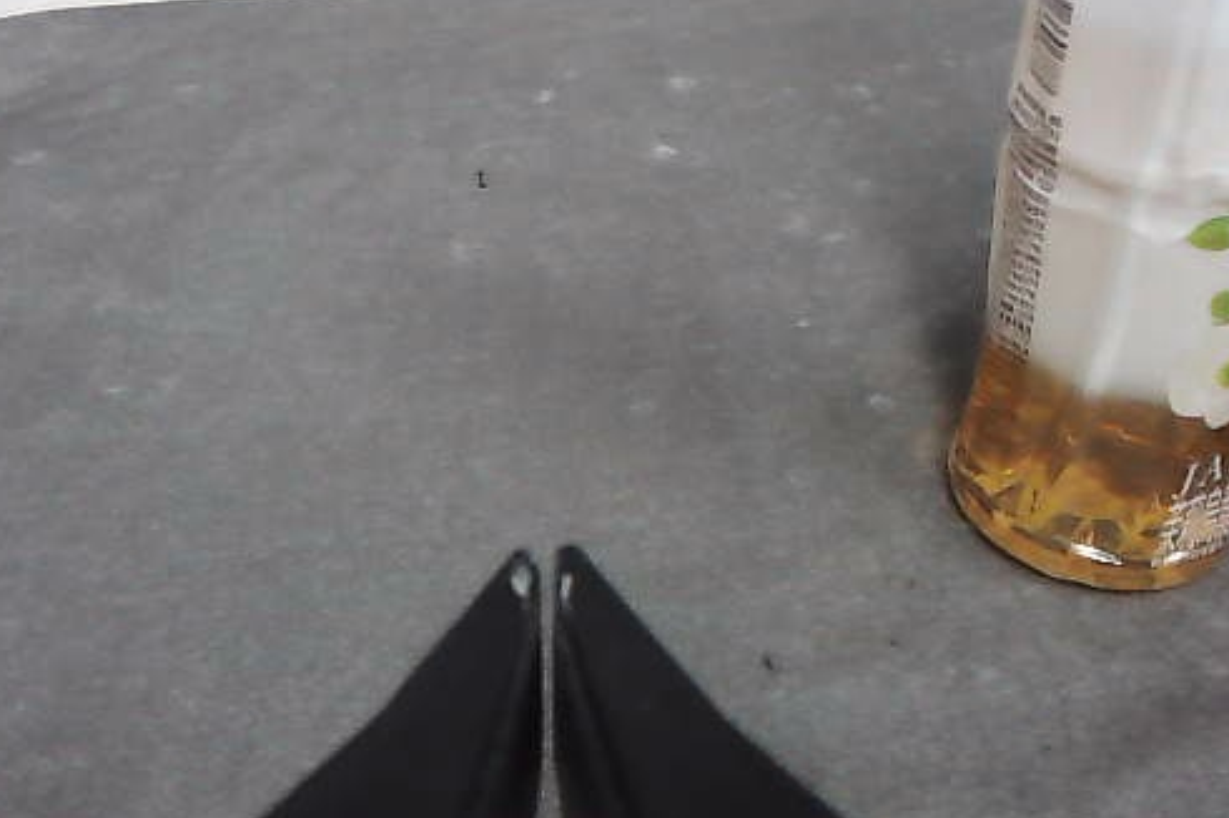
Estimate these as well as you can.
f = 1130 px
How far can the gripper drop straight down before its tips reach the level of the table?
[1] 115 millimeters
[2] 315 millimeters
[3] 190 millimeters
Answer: [1]
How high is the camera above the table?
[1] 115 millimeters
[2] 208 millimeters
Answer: [2]
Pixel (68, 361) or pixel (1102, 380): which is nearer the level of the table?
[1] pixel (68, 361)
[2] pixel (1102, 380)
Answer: [1]
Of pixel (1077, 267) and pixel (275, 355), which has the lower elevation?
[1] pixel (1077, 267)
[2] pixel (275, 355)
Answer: [2]
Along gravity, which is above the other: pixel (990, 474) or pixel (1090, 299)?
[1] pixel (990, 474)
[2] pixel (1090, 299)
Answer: [2]
